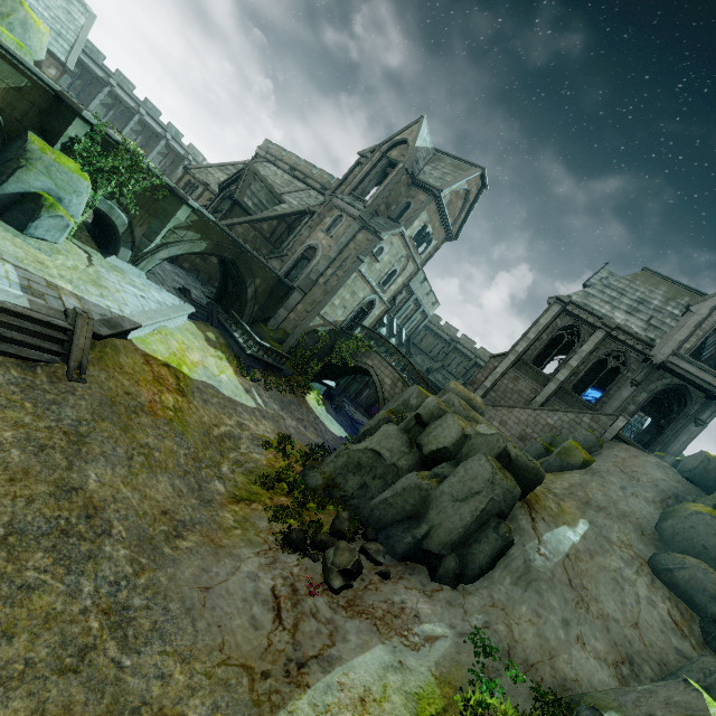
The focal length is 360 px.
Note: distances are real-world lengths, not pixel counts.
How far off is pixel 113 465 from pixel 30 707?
16.1 ft

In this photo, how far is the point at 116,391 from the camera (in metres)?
11.0

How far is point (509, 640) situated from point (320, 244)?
2675 centimetres

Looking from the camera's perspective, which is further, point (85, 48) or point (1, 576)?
point (85, 48)

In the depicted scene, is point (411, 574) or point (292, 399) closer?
point (411, 574)

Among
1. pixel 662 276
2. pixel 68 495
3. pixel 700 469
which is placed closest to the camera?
pixel 68 495

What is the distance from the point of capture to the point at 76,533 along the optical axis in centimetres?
695

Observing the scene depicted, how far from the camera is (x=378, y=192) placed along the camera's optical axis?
92.0 feet

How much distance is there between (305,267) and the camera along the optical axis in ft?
95.0

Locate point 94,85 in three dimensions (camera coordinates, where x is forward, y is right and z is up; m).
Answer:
(40.44, -29.76, 30.77)

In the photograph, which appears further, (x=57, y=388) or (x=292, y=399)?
(x=292, y=399)

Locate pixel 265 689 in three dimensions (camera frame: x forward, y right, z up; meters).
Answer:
(6.61, -1.70, -6.12)

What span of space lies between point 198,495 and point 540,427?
65.6ft

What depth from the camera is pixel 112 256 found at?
59.5 ft

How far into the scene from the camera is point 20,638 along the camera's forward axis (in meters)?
5.19

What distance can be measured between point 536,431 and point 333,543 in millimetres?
16806

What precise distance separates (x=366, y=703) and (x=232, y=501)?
6.61 metres

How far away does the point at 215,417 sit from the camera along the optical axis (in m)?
15.5

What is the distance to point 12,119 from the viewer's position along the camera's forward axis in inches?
529

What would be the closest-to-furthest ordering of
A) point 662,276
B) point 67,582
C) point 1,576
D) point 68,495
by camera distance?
point 1,576, point 67,582, point 68,495, point 662,276

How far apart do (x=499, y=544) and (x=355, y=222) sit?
79.2 ft

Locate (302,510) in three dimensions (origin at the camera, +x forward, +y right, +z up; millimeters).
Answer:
(11969, -1851, -5105)

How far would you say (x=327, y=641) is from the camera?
310 inches
